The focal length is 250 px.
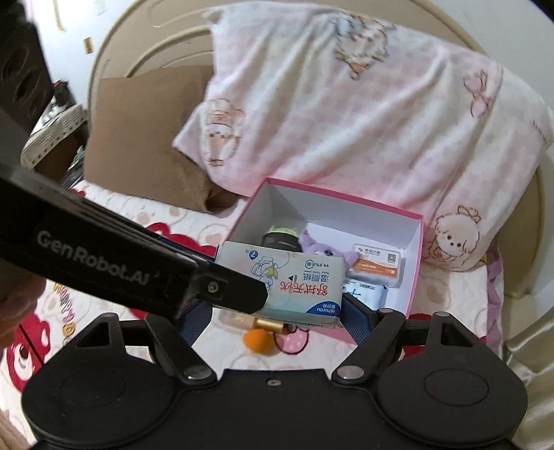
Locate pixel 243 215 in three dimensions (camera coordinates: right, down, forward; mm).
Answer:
(-39, -45, 387)

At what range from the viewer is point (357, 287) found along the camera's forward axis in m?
0.36

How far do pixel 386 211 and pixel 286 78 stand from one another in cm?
24.0

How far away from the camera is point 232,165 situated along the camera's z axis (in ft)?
1.40

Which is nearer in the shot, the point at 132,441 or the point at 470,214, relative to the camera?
the point at 132,441

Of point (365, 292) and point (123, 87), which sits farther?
point (123, 87)

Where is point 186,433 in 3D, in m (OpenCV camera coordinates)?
(-0.016, 0.037, 0.039)

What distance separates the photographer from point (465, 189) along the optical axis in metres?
0.29

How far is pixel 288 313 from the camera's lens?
12.8 centimetres

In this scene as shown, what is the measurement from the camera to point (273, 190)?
42.4cm

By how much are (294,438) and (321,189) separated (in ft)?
1.23

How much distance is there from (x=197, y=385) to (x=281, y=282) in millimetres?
84

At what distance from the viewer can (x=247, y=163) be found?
1.373 ft

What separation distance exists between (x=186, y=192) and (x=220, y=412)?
49.8cm

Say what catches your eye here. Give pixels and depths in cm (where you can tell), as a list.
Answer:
- gold-capped bottle (263, 324)
- box (415, 263): 30.5 cm
- brown cushion (145, 138): 49.2 cm
- orange sponge (258, 341): 35.3 cm

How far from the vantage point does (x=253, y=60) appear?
0.30m

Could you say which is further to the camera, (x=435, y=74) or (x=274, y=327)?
(x=274, y=327)

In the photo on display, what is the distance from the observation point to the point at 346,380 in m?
0.06
